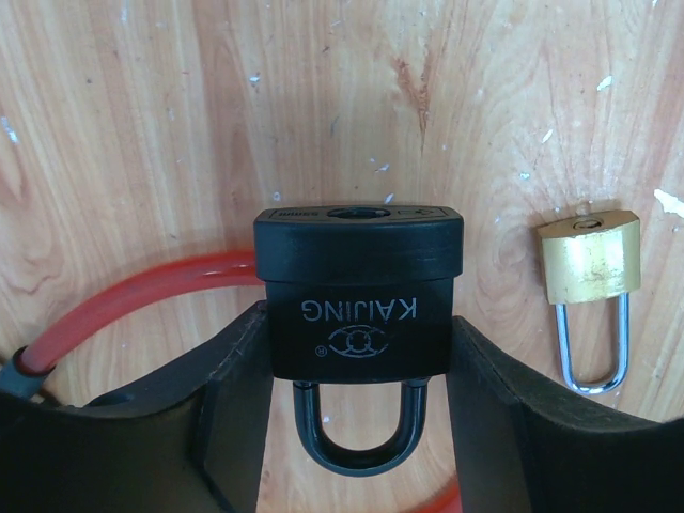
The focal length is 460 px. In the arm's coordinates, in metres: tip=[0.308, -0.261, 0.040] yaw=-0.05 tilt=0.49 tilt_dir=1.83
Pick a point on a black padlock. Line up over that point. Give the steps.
Black padlock: at (359, 264)
Where the gripper would land: (363, 318)
Offset right in the picture: about 0.002 m
Offset up in the picture: about 0.028 m
Picture right, in the arm's axes = (cos(yaw), sin(yaw)) = (cos(-0.05), sin(-0.05)) = (0.999, -0.050)
Picture up, in the arm's axes = (-sin(yaw), cos(yaw)) = (0.050, 0.999)
Move = offset right * picture right + offset up * picture up = 0.002 * (0.999, -0.050) + 0.028 * (0.050, 0.999) = (0.003, 0.028) m
Target = tip + move = (0.308, -0.261) + (0.003, 0.028) = (0.311, -0.233) m
Distance to move = sqrt(0.003^2 + 0.028^2) = 0.028 m
Lined up before the move (within 0.02 m)? 0.028 >= 0.02, so no
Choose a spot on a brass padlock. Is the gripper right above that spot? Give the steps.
Brass padlock: at (589, 243)
Where the gripper would land: (363, 318)
Offset right in the picture: about 0.068 m
Offset up in the picture: about 0.025 m
Picture right, in the arm's axes = (cos(yaw), sin(yaw)) = (cos(-0.05), sin(-0.05)) = (0.999, -0.050)
Picture up, in the arm's axes = (-sin(yaw), cos(yaw)) = (0.050, 0.999)
Move = offset right * picture right + offset up * picture up = 0.068 * (0.999, -0.050) + 0.025 * (0.050, 0.999) = (0.069, 0.022) m
Target = tip + move = (0.308, -0.261) + (0.069, 0.022) = (0.377, -0.239) m
Distance to move = sqrt(0.069^2 + 0.022^2) = 0.072 m
Lined up (within 0.02 m)? 0.072 >= 0.02, so no
